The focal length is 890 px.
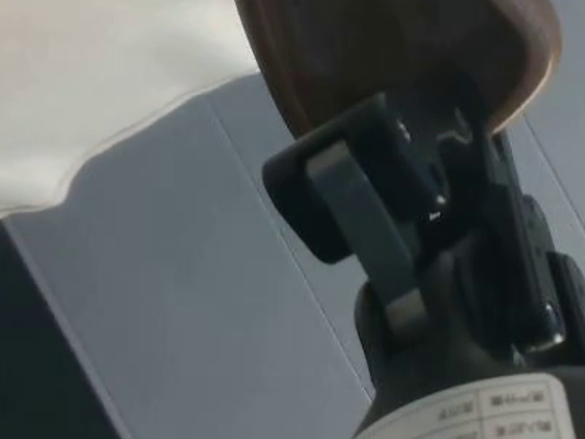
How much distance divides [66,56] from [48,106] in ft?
0.245

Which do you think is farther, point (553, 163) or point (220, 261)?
point (220, 261)

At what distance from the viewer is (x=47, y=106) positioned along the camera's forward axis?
21.84 inches

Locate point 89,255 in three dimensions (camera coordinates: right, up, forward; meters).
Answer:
(-0.322, -0.058, 1.439)

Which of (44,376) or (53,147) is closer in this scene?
(53,147)

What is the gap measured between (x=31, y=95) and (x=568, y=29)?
811 mm

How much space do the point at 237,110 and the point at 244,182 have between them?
0.106m

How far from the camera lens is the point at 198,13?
529mm

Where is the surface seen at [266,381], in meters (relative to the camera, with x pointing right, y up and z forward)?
(-0.040, -0.253, 1.387)

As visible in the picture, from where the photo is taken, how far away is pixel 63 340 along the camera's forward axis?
1.470m

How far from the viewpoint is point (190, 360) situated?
142.1 cm

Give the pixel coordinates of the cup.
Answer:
[382,2]

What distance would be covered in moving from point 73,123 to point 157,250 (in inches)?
31.18

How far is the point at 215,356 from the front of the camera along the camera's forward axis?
1.407 metres

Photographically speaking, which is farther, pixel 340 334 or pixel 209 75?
pixel 340 334

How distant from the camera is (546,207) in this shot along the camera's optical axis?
3.911ft

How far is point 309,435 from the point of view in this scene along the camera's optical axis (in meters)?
1.379

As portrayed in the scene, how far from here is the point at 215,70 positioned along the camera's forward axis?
26.40 inches
